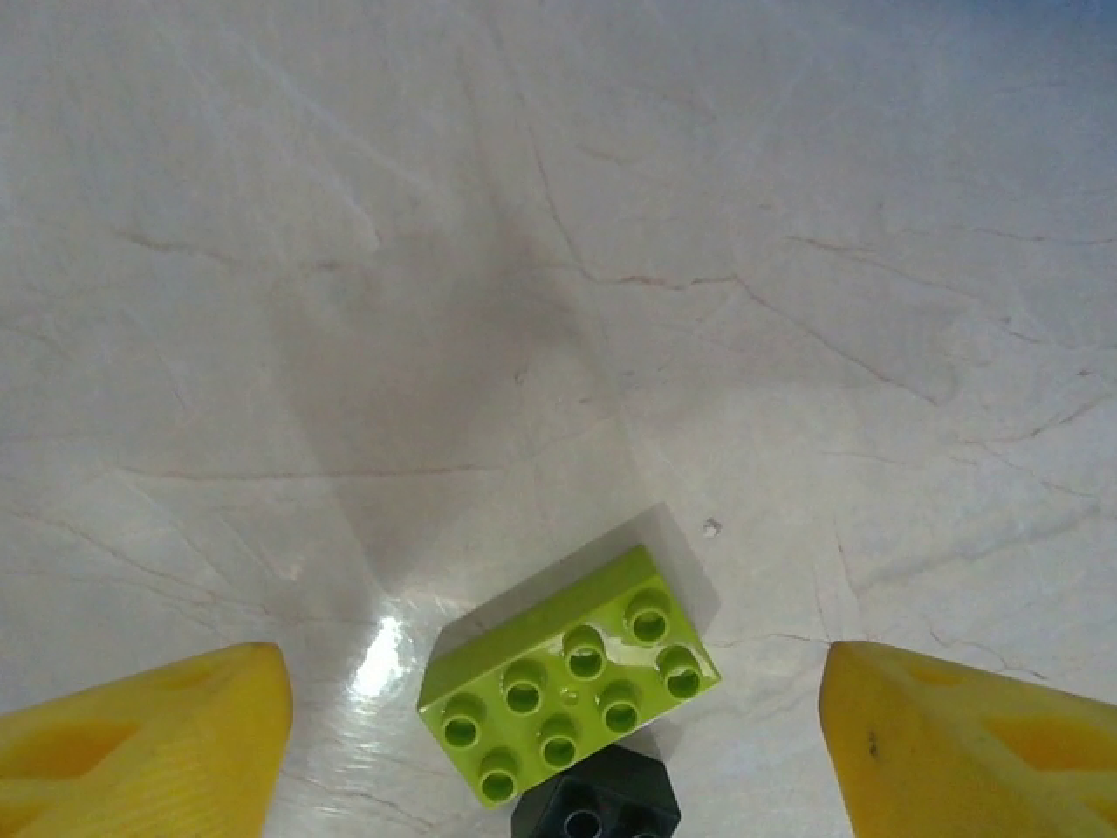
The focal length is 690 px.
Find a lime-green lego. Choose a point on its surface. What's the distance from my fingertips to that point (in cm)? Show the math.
Where the fingertips would meet: at (554, 680), depth ≈ 9.3 cm
Lime-green lego: at (596, 662), depth ≈ 15.3 cm
Ahead = object depth - fingertip depth = 15.3 - 9.3 = 6.0 cm
Right of the fingertips ≈ 1.0 cm
Down from the fingertips ≈ 1.9 cm
Distance = √(ahead² + right² + down²) = √(6.0² + 1.0² + 1.9²) = 6.4 cm
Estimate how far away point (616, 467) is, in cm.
16.6
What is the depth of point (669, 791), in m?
0.17
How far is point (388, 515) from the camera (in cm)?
16.5
